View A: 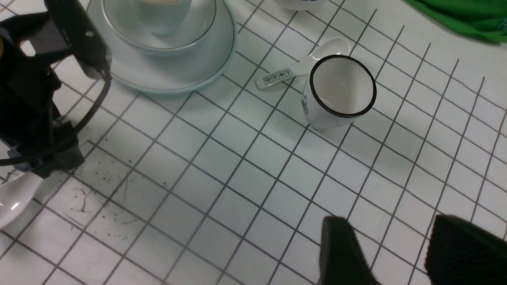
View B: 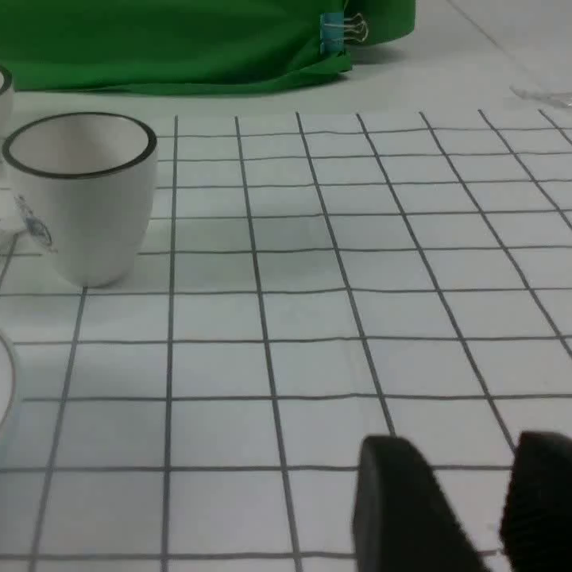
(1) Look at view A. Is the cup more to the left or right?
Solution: right
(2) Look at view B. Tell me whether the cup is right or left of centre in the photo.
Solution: left
